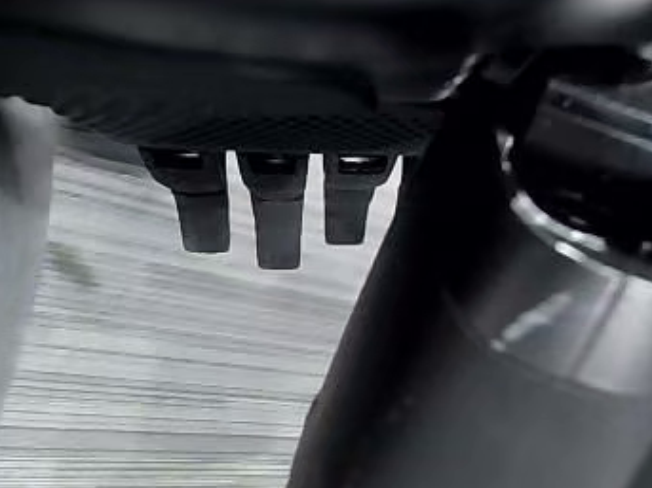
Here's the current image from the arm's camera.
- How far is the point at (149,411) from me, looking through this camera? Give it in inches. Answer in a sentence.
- That's 26.1 inches.
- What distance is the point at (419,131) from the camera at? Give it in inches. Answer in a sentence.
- The point at (419,131) sits about 3.4 inches away.
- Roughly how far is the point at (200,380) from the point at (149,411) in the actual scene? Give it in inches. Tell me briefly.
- About 2.6 inches, straight-line.
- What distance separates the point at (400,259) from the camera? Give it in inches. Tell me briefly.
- Approximately 2.8 inches.
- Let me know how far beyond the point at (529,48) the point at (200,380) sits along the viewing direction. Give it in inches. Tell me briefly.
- Something like 24.7 inches.
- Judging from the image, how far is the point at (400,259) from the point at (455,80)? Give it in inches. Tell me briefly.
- About 0.9 inches, straight-line.
